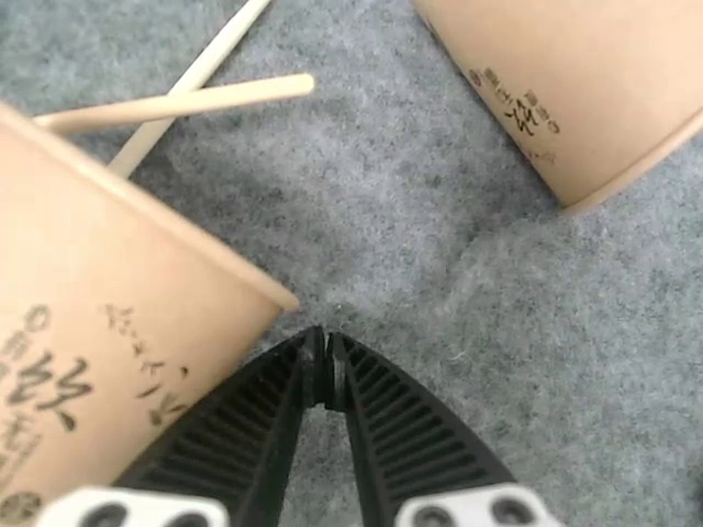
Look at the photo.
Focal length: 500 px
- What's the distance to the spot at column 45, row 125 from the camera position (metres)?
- The depth is 0.113 m.
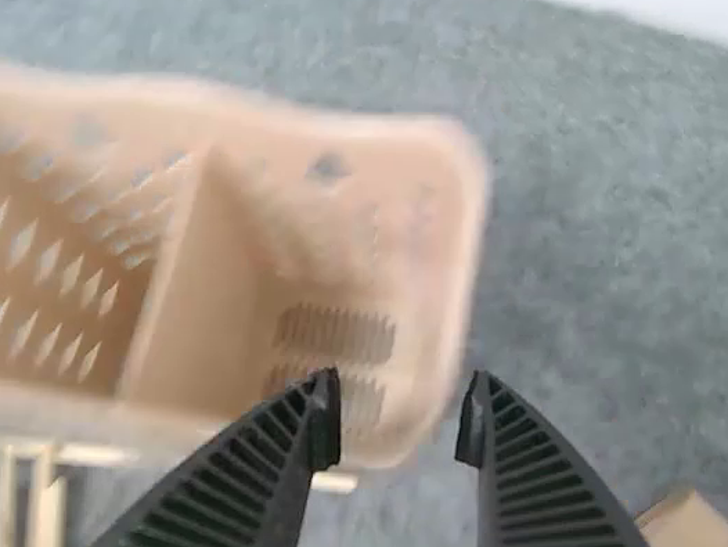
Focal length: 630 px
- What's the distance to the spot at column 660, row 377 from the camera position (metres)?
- The depth is 0.281 m.
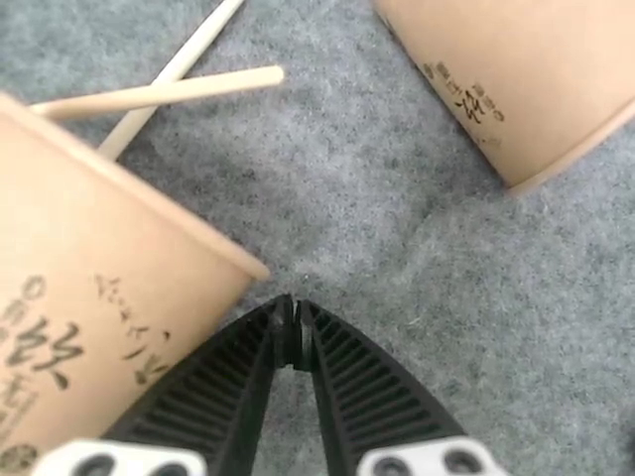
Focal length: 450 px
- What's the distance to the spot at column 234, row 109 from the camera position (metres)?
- The depth is 0.150 m.
